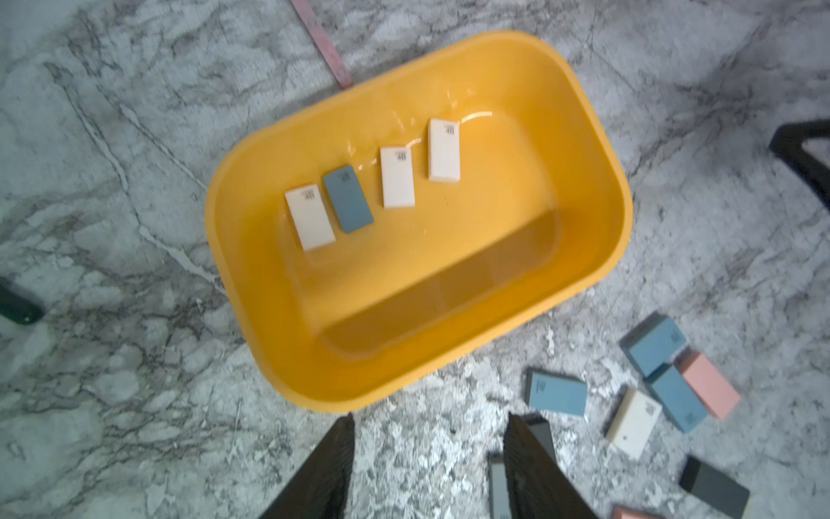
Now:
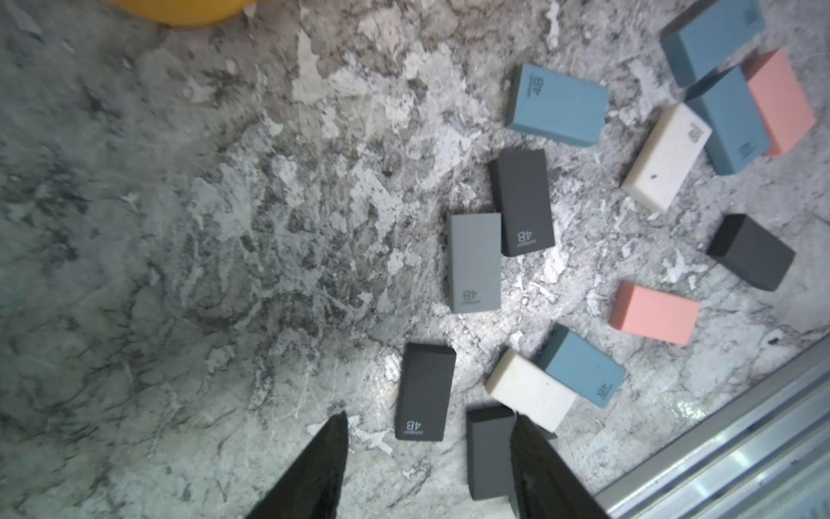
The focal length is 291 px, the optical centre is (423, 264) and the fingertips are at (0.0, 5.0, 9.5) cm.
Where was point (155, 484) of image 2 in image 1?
out of view
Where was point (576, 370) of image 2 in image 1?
out of view
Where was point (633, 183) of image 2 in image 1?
[612, 440]
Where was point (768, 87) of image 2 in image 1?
[698, 376]
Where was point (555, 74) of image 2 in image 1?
[552, 377]
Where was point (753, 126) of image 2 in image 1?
[692, 402]
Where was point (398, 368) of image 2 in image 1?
out of view
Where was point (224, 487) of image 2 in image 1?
out of view
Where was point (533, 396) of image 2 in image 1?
out of view
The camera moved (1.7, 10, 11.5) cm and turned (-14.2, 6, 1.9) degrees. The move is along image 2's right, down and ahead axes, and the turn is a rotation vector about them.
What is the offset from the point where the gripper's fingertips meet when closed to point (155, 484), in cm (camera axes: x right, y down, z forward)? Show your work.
Match in image 1: out of view, so can't triangulate
Depth ≈ 13.7 cm
Right of the camera ≈ -12.7 cm
Down from the camera ≈ 9.7 cm
From the fingertips = (right, down, depth) − fingertips = (-12.7, 9.7, 13.7) − (0.0, 5.0, 9.5) = (-12.7, 4.7, 4.2) cm
Between the fingers? no
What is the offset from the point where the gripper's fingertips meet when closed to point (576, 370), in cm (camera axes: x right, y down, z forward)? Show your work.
Match in image 1: out of view, so can't triangulate
Depth ≈ 15.3 cm
Right of the camera ≈ 8.0 cm
Down from the camera ≈ 5.2 cm
From the fingertips = (right, down, depth) − fingertips = (8.0, 5.2, 15.3) − (0.0, 5.0, 9.5) = (8.0, 0.2, 5.8) cm
Between the fingers? no
